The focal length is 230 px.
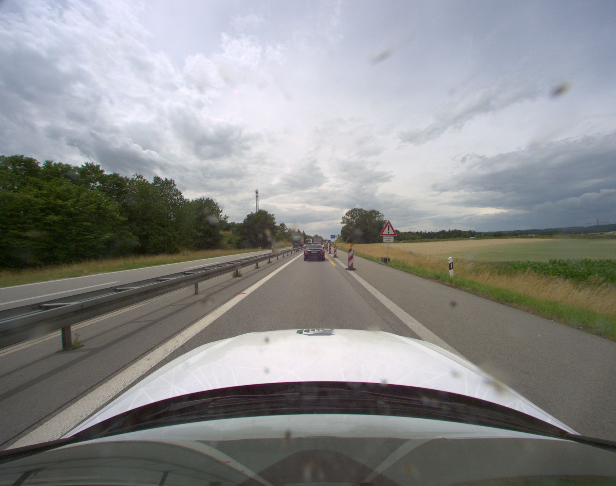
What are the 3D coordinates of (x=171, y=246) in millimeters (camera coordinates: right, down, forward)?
(-26122, 822, 42824)

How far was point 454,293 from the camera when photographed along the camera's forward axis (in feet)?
21.8

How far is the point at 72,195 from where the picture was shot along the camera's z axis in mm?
29711

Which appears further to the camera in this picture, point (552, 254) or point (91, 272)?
point (552, 254)

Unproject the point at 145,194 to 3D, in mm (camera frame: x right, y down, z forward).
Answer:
(-31563, -8776, 43514)

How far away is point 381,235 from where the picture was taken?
15.6m

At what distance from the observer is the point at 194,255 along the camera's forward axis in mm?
42314

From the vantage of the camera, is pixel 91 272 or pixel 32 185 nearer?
pixel 91 272

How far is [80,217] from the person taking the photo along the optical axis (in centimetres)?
2932

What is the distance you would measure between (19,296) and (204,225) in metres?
61.2

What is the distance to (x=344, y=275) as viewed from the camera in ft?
35.4

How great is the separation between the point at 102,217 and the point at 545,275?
51095mm

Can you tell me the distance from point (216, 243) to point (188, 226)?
14.2 metres

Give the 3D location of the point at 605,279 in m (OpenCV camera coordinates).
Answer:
(17.49, 2.25, 13.73)

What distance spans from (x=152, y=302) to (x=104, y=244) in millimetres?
35898

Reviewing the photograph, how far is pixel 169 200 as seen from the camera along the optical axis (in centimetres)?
4920

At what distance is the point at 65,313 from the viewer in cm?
339

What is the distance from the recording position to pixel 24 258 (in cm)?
2603

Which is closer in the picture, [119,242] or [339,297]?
[339,297]

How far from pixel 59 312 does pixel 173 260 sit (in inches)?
1099

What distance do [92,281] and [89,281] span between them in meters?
0.11

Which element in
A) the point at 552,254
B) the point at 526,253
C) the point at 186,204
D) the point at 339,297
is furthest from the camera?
the point at 186,204

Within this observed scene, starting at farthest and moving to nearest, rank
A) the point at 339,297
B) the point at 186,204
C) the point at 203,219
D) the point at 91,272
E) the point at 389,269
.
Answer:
the point at 203,219, the point at 186,204, the point at 91,272, the point at 389,269, the point at 339,297
